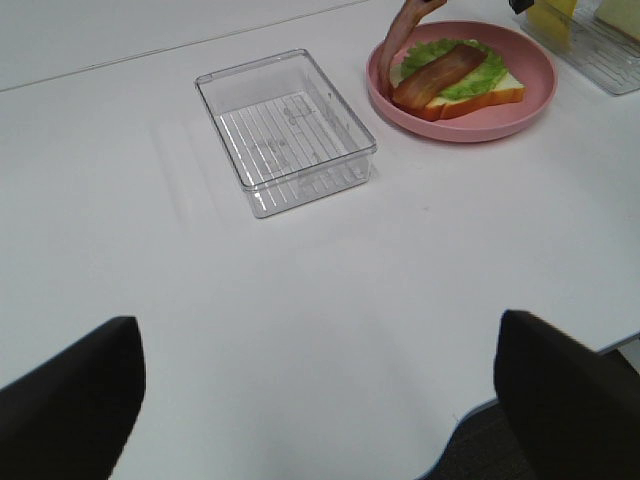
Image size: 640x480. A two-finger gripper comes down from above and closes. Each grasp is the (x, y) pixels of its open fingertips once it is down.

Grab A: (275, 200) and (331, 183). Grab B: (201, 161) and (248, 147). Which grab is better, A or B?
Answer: B

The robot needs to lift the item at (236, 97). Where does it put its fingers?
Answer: [[308, 114], [354, 102]]

